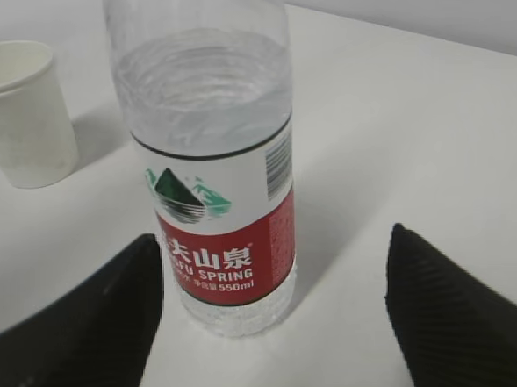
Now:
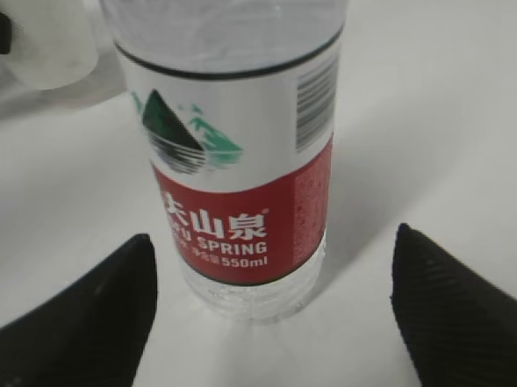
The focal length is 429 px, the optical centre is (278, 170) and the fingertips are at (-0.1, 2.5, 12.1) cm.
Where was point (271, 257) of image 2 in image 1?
[256, 280]
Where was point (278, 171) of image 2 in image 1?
[257, 214]
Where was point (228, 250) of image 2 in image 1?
[223, 278]
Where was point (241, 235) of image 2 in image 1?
[233, 265]
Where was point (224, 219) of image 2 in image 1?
[219, 254]
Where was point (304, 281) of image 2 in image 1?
[281, 298]
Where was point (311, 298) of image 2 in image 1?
[288, 313]
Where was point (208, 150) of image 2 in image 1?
[207, 205]
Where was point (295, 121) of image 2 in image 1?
[266, 179]
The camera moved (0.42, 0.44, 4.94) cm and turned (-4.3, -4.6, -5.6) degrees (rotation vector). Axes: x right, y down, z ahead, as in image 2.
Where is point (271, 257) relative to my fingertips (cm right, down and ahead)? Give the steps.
In image 1: (256, 280)
Lens distortion: small
Corrected for the turn = (256, 280) rotated by (4.3, 4.6, 5.6) degrees = (282, 245)
Parallax in y = 245 - 257 = -12 px
Pixels from centre = 245 - 170 = 75 px
Depth = (focal length * move down - pixels from centre * move ahead) / parallax = (429 * 0.44 - 75 * 4.94) / (-12) = (188.76 - 370.5) / (-12) = -181.74 / (-12) = 15.1 cm
Right of the camera = (x - centre x) * depth / focal length = (271 - 278) * 15.1 / 429 = -0.2 cm
Down from the camera = (y - centre y) * depth / focal length = (257 - 170) * 15.1 / 429 = 3.1 cm
Offset = (right, down, depth) - fingertips = (-0.2, 3.1, 15.1) - (-0.1, 2.5, 12.1) = (-0.1, 0.6, 3.0) cm
Would the fingertips close on that exact spot? no
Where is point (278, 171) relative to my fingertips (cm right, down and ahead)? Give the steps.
In image 1: (257, 214)
Lens distortion: small
Corrected for the turn = (257, 214) rotated by (4.3, 4.6, 5.6) degrees = (289, 181)
Parallax in x = 289 - 278 = 11 px
Pixels from centre = 289 - 278 = 11 px
Depth = (focal length * move right - pixels from centre * move ahead) / parallax = (429 * 0.42 - 11 * 4.94) / 11 = (180.18 - 54.34) / 11 = 125.84 / 11 = 11.4 cm
Right of the camera = (x - centre x) * depth / focal length = (278 - 278) * 11.4 / 429 = 0.0 cm
Down from the camera = (y - centre y) * depth / focal length = (171 - 170) * 11.4 / 429 = 0.0 cm
Offset = (right, down, depth) - fingertips = (0.0, 0.0, 11.4) - (-0.1, 2.5, 12.1) = (0.1, -2.5, -0.7) cm
Would the fingertips close on that exact spot? no
